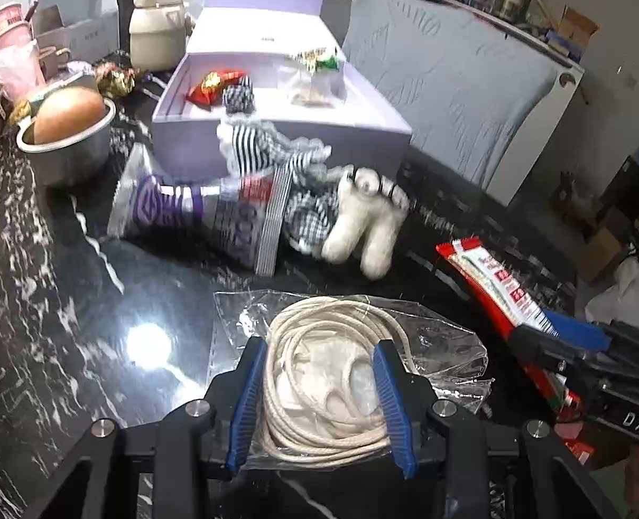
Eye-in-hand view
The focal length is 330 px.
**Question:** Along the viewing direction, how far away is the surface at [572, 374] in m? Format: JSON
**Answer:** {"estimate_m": 0.115}

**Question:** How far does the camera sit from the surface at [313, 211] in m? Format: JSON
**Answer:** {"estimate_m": 0.201}

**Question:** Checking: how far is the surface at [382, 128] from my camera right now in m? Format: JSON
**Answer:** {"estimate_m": 0.254}

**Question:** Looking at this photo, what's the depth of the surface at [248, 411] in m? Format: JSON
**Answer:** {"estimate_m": 0.082}

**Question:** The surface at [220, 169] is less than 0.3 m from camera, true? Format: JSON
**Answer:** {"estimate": true}

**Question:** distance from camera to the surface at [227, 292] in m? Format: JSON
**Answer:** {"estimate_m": 0.191}

